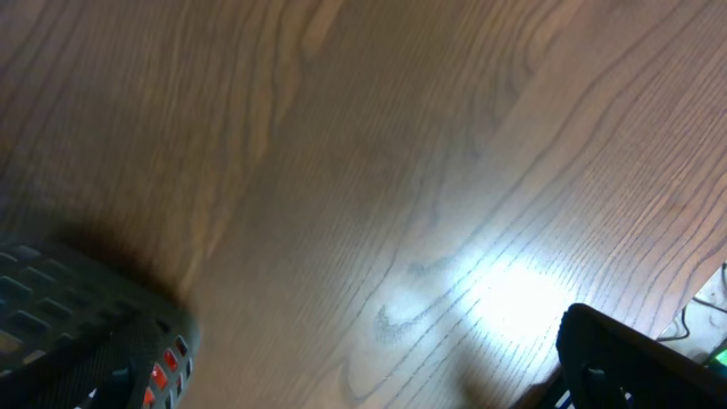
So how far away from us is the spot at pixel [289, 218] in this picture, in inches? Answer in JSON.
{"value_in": 14}
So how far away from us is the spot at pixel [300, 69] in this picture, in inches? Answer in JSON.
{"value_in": 13}
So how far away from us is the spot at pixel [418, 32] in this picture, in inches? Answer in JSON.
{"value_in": 13}
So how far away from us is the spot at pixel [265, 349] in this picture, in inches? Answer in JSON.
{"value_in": 16}
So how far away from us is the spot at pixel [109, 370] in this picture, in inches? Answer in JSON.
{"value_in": 3}
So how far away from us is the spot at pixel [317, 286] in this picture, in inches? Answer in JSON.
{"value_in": 15}
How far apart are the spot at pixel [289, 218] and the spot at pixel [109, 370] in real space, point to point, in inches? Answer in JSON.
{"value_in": 12}
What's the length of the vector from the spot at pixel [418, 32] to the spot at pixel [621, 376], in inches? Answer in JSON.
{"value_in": 12}
